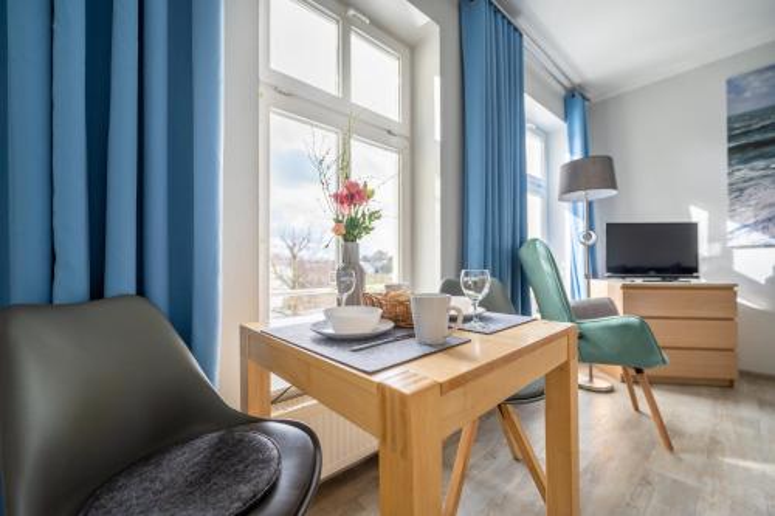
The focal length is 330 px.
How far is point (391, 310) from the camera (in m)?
1.030
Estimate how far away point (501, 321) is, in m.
1.028
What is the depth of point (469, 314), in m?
1.102
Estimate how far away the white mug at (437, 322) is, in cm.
81.0
